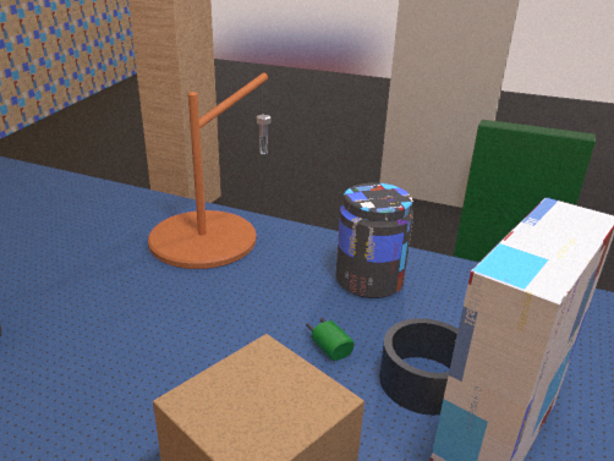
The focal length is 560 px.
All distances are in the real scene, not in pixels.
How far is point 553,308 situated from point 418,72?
239.2cm

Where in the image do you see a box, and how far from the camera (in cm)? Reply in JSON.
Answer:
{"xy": [258, 439], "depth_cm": 40.7}

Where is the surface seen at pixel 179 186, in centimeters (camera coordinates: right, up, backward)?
(-58.7, 20.2, -255.4)

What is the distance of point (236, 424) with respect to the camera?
419mm

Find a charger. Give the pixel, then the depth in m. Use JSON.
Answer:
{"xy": [332, 340], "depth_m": 0.603}

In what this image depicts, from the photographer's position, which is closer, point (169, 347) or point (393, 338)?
point (393, 338)

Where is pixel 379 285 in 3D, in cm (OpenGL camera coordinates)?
(9.0, -6.9, -70.1)

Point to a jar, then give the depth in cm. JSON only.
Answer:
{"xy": [373, 240], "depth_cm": 67.0}

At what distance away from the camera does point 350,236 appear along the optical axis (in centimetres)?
68.4

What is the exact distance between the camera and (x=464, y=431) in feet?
1.457

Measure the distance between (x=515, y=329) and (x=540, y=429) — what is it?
209 millimetres

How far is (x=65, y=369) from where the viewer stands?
1.905 feet

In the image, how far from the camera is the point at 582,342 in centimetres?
65.5

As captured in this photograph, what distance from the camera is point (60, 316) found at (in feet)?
2.168

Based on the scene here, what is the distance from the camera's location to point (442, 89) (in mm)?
2593

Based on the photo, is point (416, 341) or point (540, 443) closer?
point (540, 443)

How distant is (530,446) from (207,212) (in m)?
0.564

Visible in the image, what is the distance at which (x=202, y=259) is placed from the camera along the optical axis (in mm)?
759

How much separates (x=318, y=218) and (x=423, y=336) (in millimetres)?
2061
